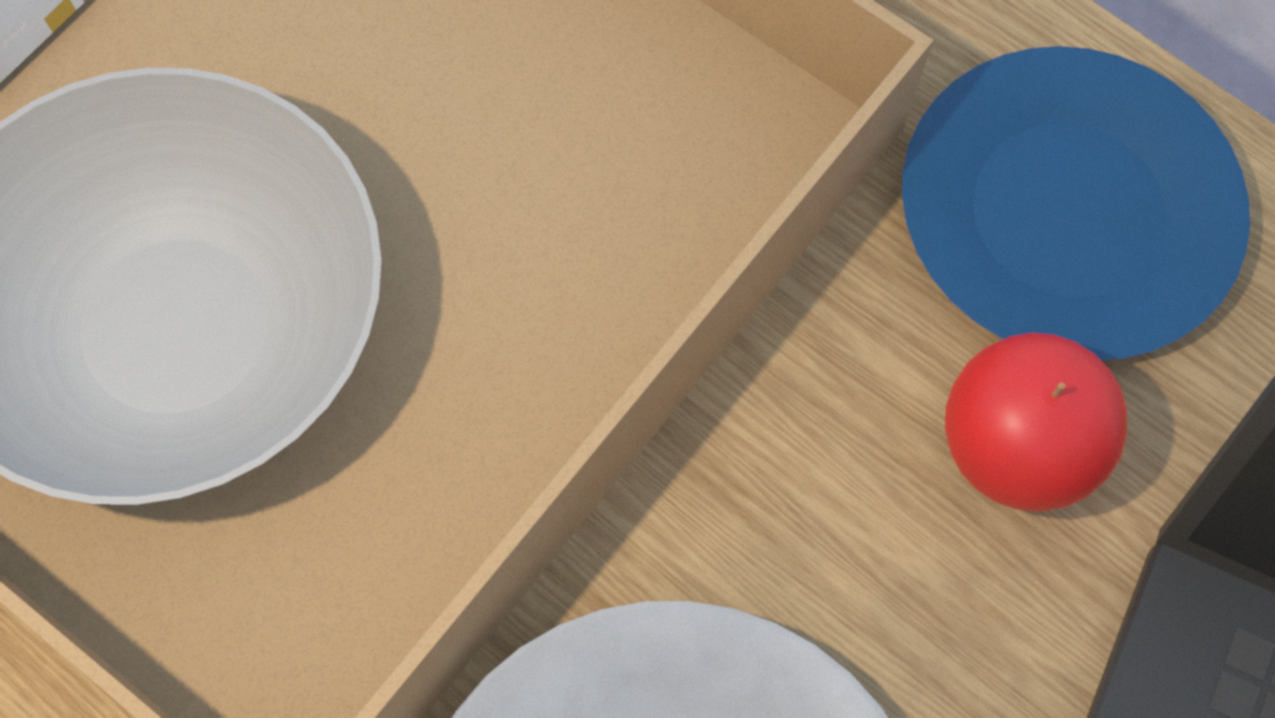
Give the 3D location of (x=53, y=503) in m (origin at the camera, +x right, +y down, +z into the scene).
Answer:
(-0.239, 0.059, 0.698)

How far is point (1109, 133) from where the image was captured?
0.765 m

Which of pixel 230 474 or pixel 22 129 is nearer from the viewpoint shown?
pixel 230 474

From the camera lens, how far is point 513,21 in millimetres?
782

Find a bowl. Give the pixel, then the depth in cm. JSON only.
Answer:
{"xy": [172, 282], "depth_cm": 72.9}

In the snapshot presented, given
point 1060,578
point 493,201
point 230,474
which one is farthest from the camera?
point 493,201

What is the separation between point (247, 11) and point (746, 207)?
0.247m

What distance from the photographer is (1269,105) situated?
1127 mm

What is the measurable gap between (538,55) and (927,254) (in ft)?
0.652

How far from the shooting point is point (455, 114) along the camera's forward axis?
2.509 feet

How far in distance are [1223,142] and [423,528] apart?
38.7 centimetres

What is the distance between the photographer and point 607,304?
733 millimetres

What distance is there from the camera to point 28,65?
0.770 m

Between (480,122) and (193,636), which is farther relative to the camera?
(480,122)

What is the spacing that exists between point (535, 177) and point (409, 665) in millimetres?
244

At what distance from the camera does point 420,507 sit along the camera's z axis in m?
0.700

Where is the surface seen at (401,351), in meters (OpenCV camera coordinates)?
(-0.100, -0.003, 0.724)

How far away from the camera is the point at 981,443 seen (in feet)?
2.175
